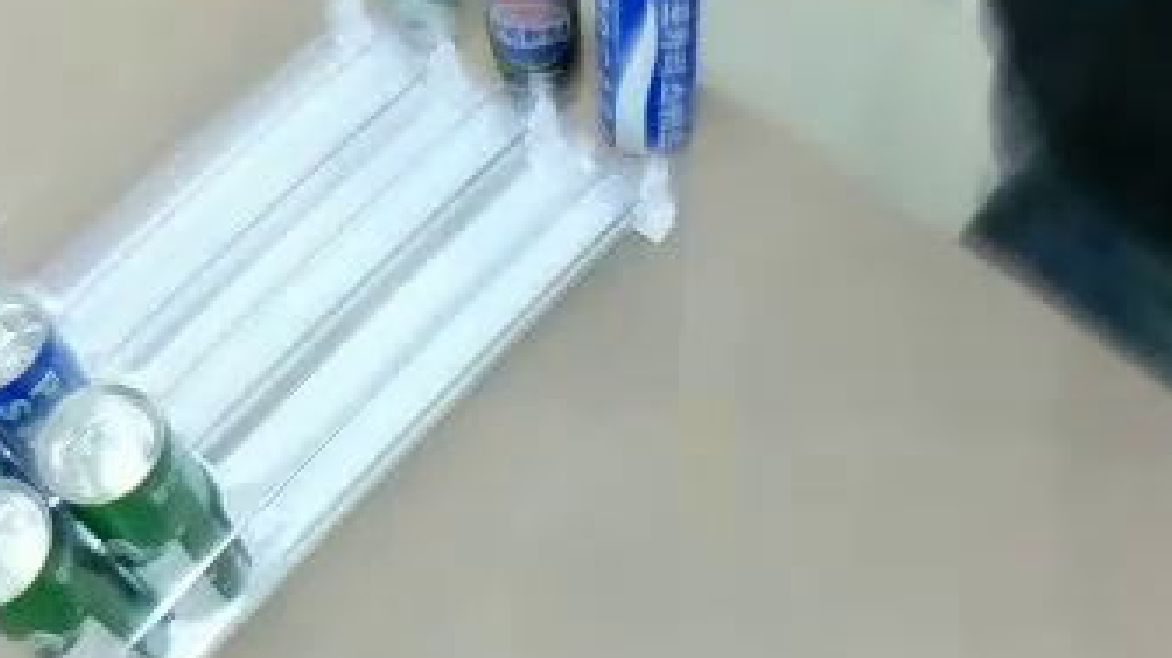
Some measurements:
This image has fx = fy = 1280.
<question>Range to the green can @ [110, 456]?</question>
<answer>Roughly 46.4cm.</answer>
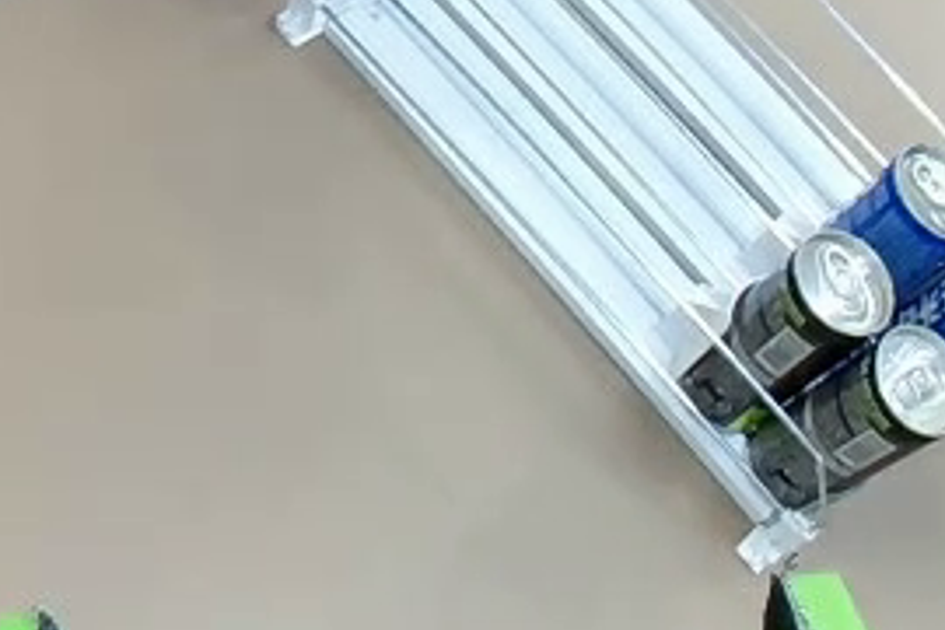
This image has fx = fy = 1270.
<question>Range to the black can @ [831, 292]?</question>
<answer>Roughly 51.9cm.</answer>
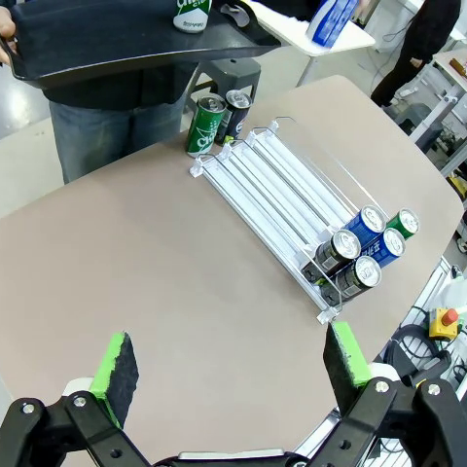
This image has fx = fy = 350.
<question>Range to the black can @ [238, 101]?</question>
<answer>Roughly 64.1cm.</answer>
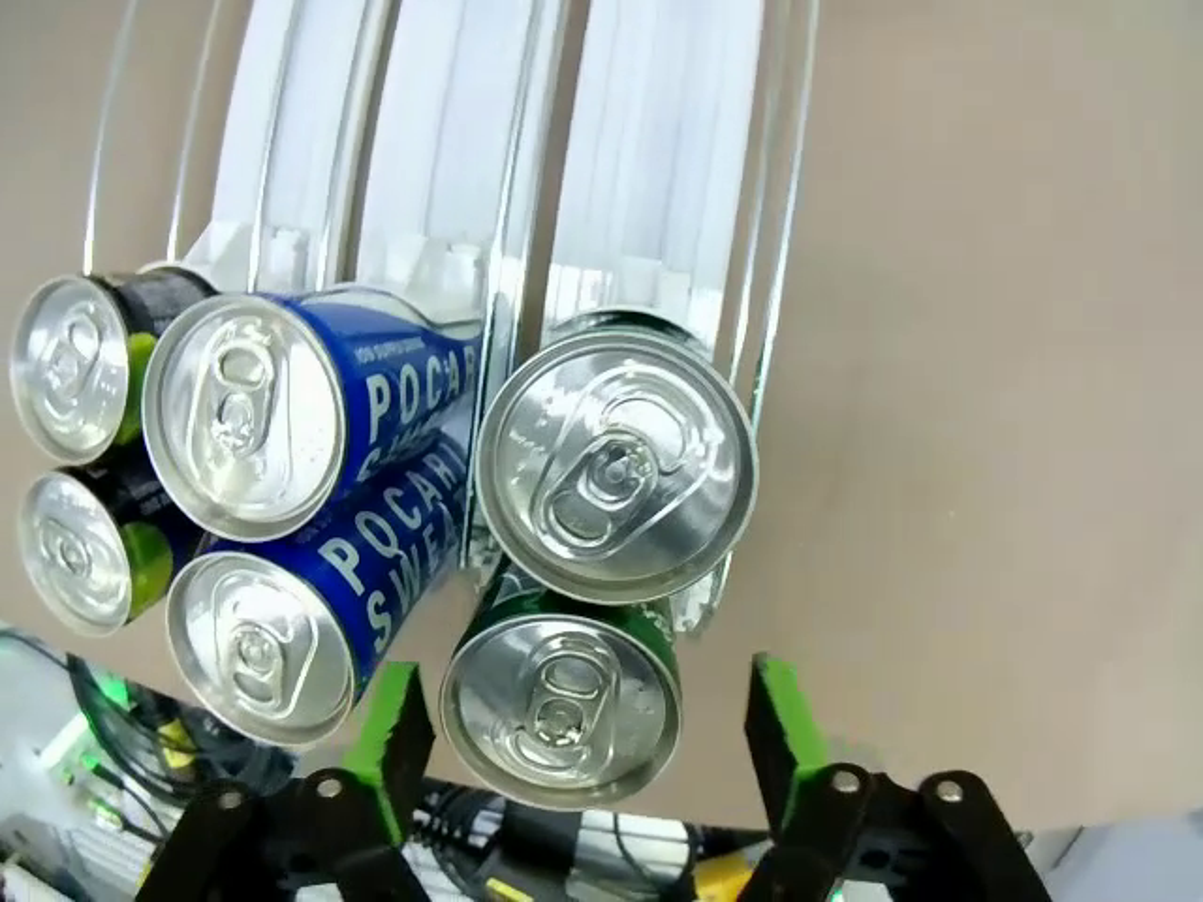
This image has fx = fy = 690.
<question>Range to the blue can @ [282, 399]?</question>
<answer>Roughly 12.4cm.</answer>
